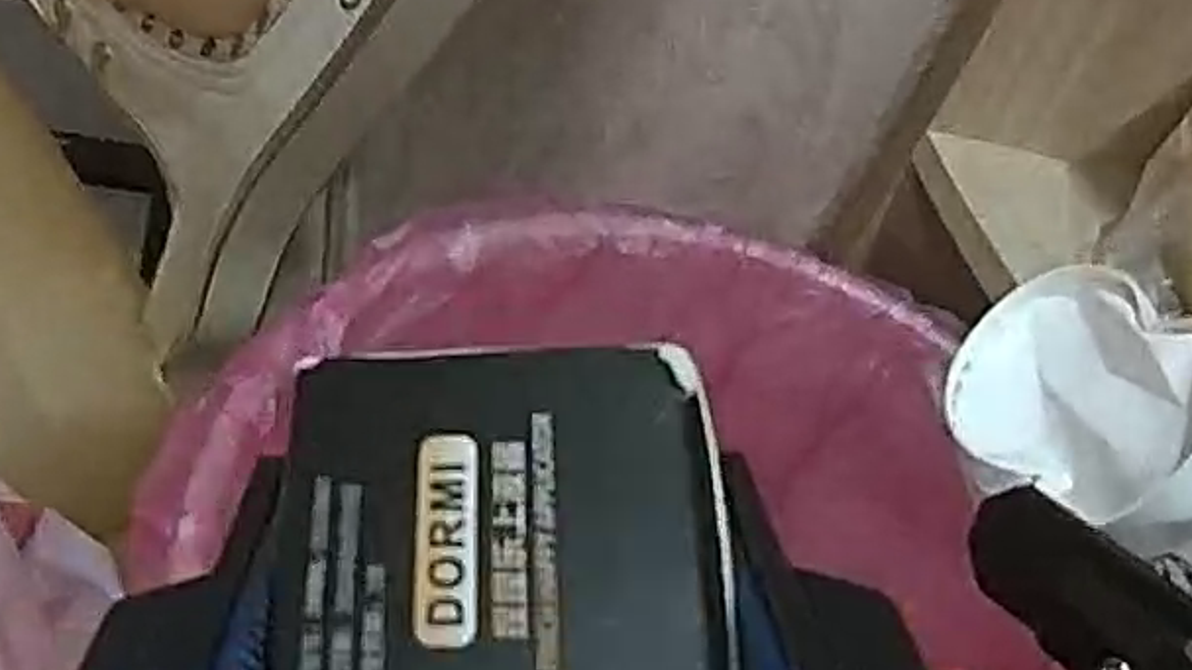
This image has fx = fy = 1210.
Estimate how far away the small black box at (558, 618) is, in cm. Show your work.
True size: about 3.9 cm
Edge pixels: (273, 618), (731, 618)
Size in the image = 731 - 273 = 458 px
Depth = focal length * true size / size in the image = 1210 * 3.9 / 458 = 10.3 cm
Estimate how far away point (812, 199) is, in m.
0.415
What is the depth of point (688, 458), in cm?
10.8
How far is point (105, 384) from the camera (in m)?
0.578
